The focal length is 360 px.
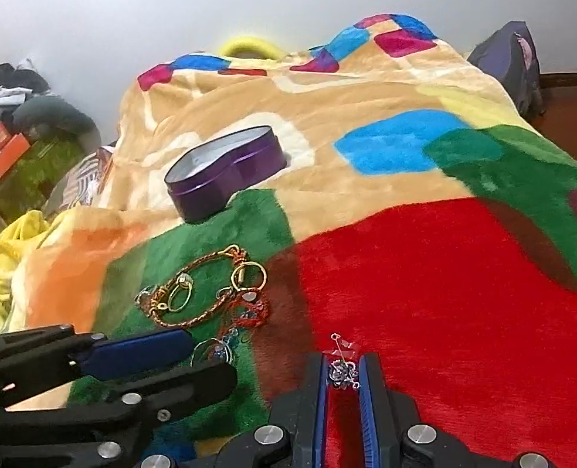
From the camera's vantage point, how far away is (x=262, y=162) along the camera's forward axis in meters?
0.287

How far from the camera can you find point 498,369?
11.4 centimetres

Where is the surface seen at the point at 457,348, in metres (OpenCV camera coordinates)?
(0.065, 0.044, 0.125)

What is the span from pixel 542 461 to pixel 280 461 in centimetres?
5.9

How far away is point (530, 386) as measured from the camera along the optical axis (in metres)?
0.104

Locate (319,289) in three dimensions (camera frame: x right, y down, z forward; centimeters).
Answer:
(1.5, 2.7, 17.2)

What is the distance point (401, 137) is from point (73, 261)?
10.98 inches

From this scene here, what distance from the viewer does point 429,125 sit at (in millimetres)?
266

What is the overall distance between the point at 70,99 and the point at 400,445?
212.7 centimetres

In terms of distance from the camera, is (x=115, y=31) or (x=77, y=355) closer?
(x=77, y=355)

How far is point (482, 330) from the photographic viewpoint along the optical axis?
0.413 ft

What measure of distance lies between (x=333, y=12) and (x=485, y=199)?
57.79 inches

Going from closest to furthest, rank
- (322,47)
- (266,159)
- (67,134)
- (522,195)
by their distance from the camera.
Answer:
1. (522,195)
2. (266,159)
3. (322,47)
4. (67,134)

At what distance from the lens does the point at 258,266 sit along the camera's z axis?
19.9cm

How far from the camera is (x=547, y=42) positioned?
3.977 ft

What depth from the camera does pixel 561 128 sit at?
111.3 centimetres

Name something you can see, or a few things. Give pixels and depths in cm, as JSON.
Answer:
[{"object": "backpack", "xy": [513, 58], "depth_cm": 107.3}, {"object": "small silver earring", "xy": [342, 372], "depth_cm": 11.3}]
